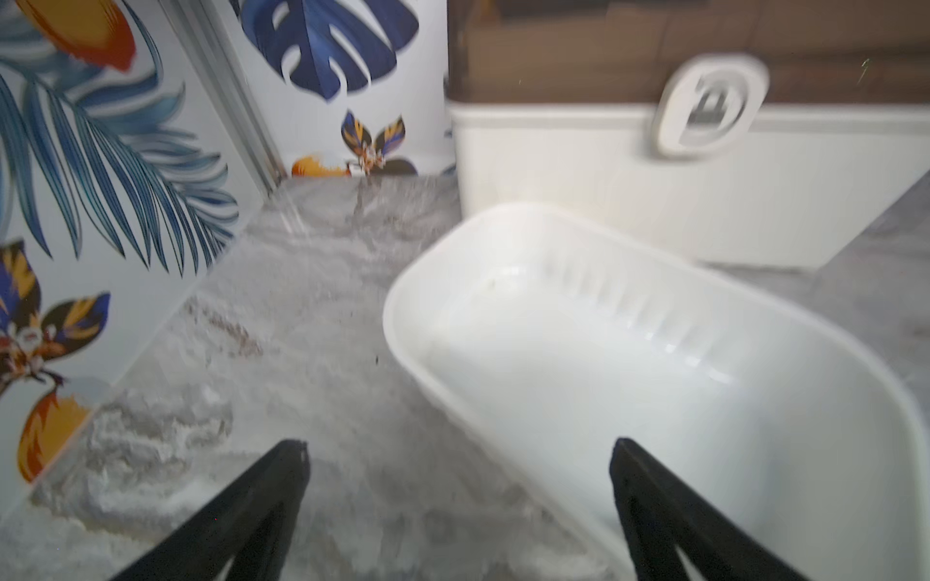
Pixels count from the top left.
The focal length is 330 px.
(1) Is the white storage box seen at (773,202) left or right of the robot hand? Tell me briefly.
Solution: Right for the white storage box seen at (773,202).
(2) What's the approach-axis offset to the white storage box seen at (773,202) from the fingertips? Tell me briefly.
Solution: About 165 millimetres.
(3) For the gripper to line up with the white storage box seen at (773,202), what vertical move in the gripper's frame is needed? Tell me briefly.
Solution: Jog 29 millimetres up.
